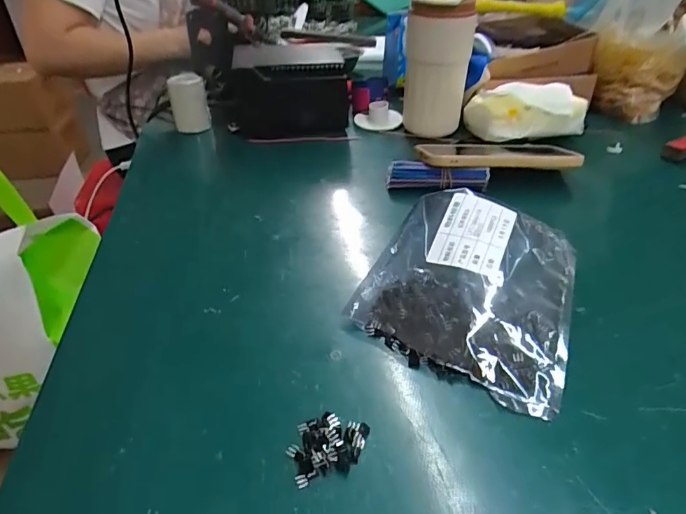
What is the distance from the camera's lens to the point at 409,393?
0.287m

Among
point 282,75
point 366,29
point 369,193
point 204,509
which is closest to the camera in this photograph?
point 204,509

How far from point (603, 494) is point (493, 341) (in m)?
0.098

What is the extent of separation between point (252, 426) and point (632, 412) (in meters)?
0.220

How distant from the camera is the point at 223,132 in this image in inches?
24.64

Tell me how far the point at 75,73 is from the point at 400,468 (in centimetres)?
106.2

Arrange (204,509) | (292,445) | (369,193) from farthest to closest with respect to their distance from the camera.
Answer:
(369,193)
(292,445)
(204,509)

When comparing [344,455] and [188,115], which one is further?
[188,115]

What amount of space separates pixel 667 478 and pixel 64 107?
4.147 feet

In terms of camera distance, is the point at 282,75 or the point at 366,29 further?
the point at 366,29

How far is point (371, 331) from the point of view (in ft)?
1.066

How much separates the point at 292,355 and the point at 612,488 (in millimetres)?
193

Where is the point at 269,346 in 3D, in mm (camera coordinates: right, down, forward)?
(-50, 61, 321)

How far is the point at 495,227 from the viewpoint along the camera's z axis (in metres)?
0.347

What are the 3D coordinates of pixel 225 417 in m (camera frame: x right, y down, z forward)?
(-0.069, 0.094, 0.275)

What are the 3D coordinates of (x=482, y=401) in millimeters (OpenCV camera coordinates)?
(83, 86, 280)

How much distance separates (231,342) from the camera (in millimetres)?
325

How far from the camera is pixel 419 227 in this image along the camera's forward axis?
1.217 ft

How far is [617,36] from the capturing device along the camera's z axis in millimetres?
633

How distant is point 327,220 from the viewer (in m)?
0.444

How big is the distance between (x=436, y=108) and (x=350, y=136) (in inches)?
4.45

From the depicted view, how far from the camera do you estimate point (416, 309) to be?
1.061 ft
